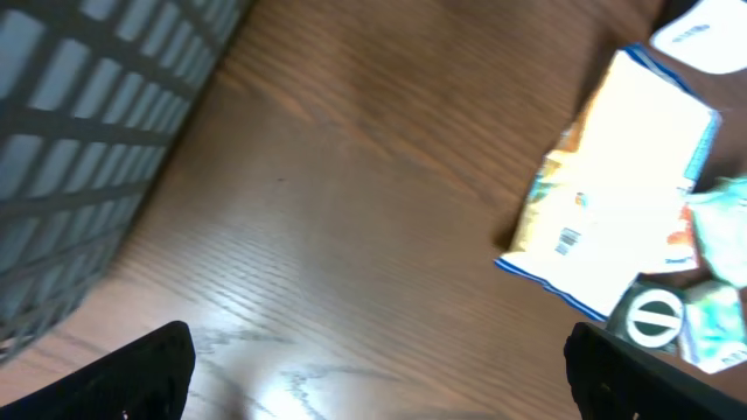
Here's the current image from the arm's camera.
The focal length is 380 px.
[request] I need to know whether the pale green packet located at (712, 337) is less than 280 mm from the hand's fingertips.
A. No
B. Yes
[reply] A
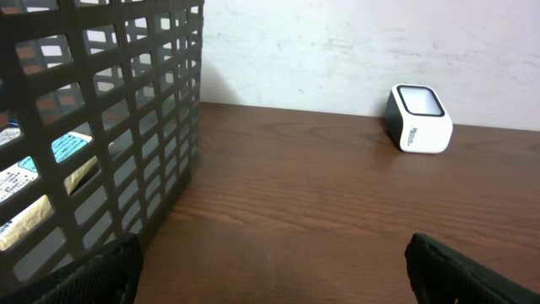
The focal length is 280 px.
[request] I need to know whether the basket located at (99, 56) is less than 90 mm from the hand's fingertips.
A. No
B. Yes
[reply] A
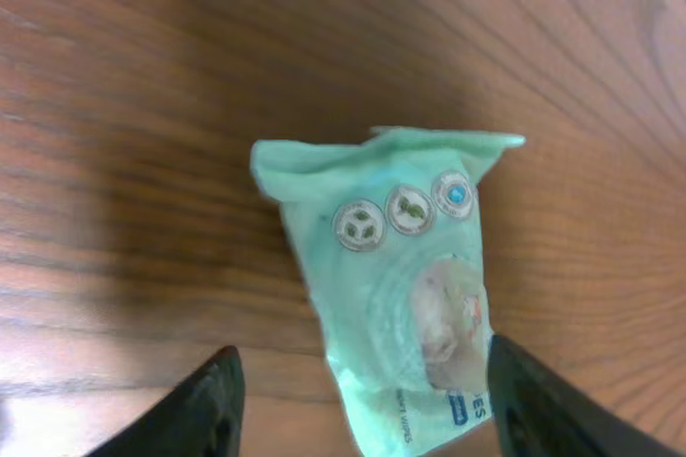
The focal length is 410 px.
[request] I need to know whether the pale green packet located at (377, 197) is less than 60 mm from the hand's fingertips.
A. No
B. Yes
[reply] B
